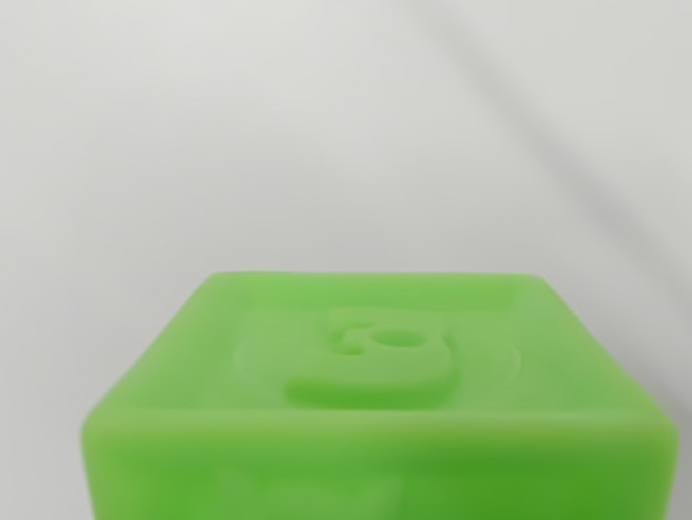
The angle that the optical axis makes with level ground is 77°.
